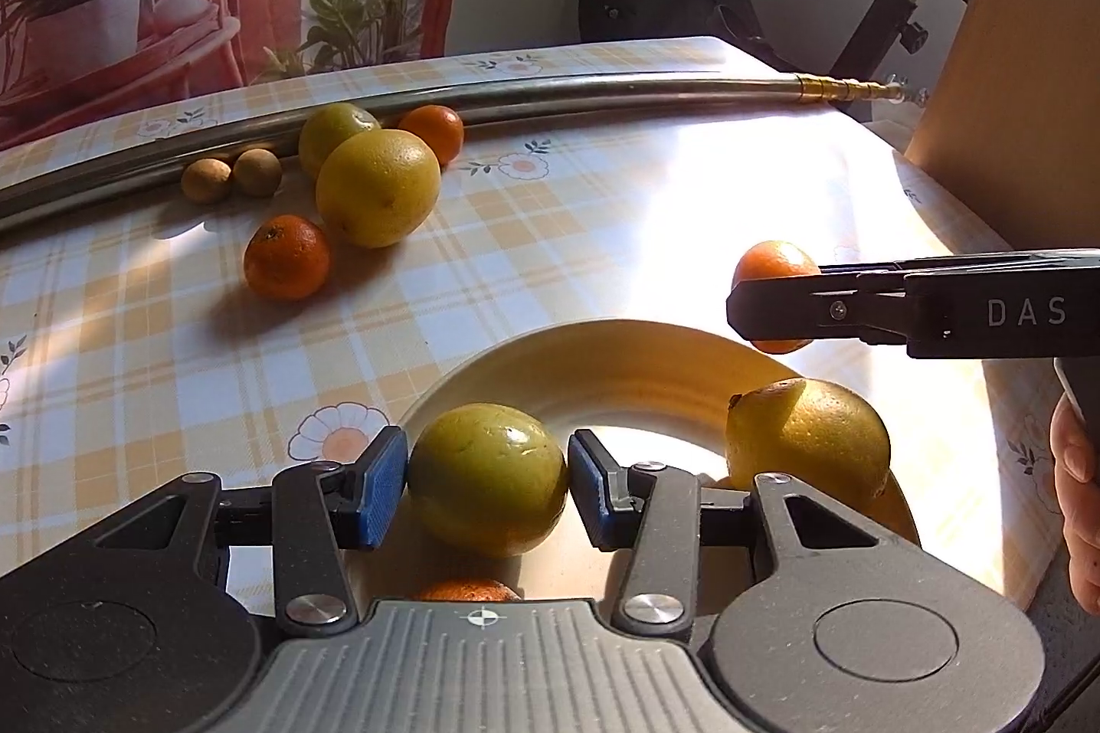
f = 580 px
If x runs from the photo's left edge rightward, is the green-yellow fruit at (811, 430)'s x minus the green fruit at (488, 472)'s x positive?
Yes.
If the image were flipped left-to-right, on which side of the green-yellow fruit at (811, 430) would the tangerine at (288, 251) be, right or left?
Right.
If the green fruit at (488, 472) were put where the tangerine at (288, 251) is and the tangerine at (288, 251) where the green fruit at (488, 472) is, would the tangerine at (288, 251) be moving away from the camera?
No.
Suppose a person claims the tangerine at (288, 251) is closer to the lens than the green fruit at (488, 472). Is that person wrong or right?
Wrong.
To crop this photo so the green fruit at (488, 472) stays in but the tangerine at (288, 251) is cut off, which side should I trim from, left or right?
Left.
